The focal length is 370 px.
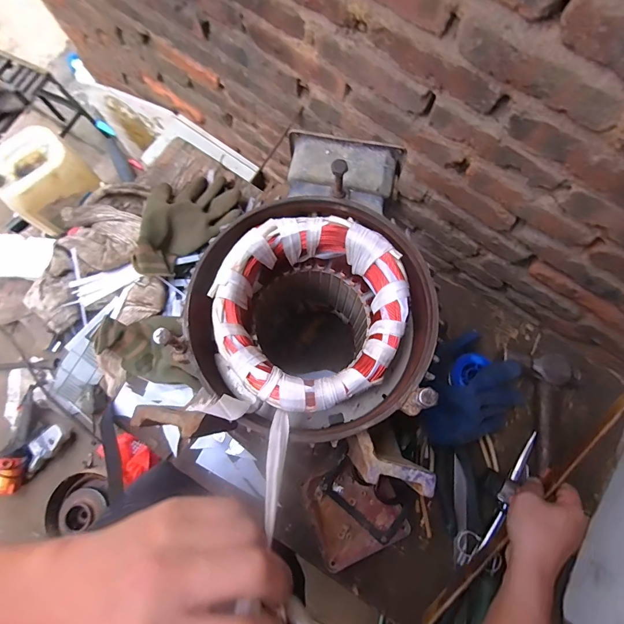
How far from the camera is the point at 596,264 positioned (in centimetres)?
64.4

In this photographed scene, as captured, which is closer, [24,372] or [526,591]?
[526,591]

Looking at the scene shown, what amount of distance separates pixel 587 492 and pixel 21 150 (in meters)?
1.648

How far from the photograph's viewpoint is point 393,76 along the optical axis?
0.582 metres

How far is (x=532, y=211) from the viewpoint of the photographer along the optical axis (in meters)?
0.633

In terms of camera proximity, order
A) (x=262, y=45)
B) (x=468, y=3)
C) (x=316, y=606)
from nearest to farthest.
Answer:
(x=468, y=3) < (x=262, y=45) < (x=316, y=606)

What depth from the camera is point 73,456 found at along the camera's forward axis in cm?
128.4

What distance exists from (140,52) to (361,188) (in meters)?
0.980

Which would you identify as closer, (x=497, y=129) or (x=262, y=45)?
(x=497, y=129)

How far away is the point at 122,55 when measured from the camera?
1.085 m

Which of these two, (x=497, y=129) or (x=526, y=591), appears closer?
(x=526, y=591)

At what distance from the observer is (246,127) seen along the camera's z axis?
990 mm

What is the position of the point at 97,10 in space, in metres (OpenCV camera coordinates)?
(-0.547, -0.768, 0.934)

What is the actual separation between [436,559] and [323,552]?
0.160 m

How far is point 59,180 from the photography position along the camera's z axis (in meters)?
1.182

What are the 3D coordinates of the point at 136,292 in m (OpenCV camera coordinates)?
(-0.274, -0.031, 0.573)

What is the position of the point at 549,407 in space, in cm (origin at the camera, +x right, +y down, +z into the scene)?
(34.6, 13.9, 53.3)

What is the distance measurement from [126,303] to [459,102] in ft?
1.958

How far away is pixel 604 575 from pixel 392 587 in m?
0.305

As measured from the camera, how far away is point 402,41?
52.7 centimetres

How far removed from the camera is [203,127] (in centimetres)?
111.6

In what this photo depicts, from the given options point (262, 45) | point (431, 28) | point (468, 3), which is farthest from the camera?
point (262, 45)

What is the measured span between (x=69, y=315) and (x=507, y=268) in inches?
32.82
